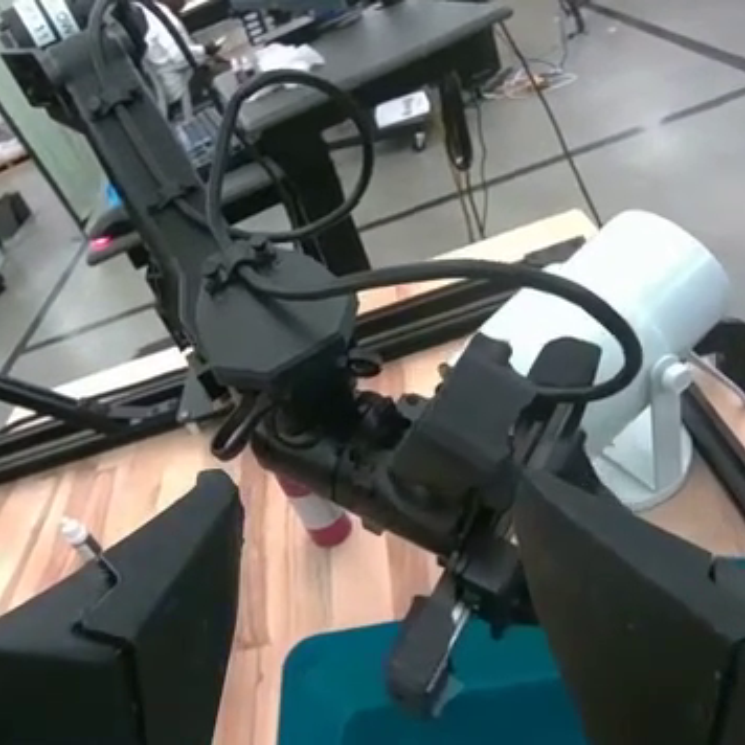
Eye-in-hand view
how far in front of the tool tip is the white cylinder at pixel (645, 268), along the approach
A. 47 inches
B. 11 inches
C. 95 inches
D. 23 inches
B.
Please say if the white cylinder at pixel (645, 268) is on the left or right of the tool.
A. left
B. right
B.
